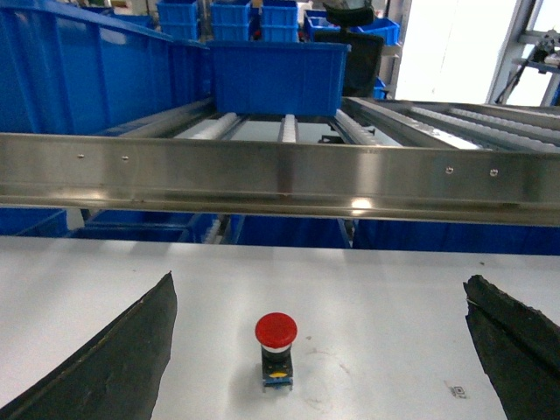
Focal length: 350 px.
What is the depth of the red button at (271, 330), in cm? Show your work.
Real span ~ 3.6 cm
Edges: (255, 330), (297, 330)
Apparent span = 297 - 255 = 42 px
Depth = focal length * real span / apparent span = 350 * 3.6 / 42 = 30.0 cm
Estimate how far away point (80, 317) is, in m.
0.41
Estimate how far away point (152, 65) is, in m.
0.70
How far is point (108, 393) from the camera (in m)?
0.07
